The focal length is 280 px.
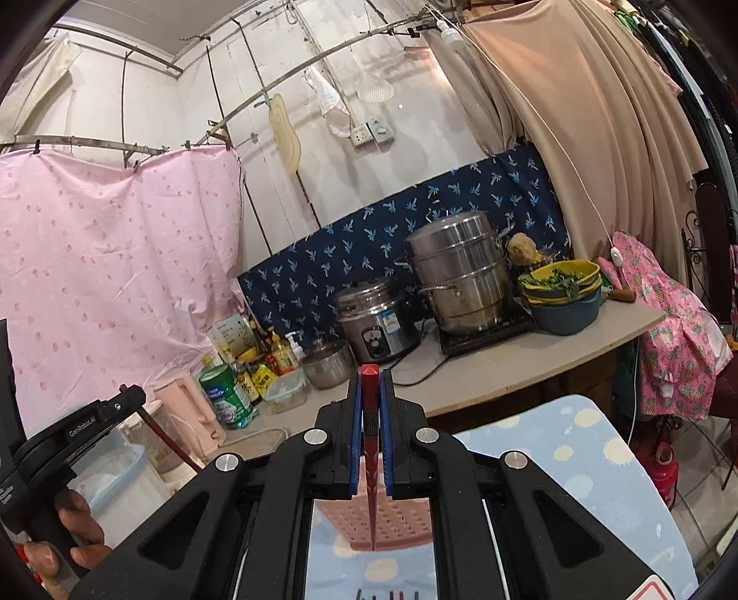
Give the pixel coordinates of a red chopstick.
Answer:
(370, 462)

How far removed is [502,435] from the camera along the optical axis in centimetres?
46.0

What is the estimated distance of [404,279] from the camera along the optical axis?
1132mm

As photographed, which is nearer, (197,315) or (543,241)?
(543,241)

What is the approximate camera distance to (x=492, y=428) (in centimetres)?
49.2

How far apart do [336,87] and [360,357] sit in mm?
1213

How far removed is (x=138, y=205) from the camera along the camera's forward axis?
0.790 m

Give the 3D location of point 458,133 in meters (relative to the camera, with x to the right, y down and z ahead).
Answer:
(0.380, -0.771, 1.033)

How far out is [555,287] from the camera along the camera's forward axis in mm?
571

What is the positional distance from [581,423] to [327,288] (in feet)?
3.447

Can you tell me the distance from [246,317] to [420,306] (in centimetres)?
83.7

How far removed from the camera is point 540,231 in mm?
888

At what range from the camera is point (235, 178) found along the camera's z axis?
1.188m

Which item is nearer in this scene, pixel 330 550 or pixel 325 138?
pixel 330 550

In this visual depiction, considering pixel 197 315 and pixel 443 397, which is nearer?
pixel 443 397

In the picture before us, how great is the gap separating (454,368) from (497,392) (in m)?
0.183

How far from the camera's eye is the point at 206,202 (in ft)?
3.498

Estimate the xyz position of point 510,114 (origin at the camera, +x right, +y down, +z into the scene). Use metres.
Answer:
(0.551, -0.771, 0.833)
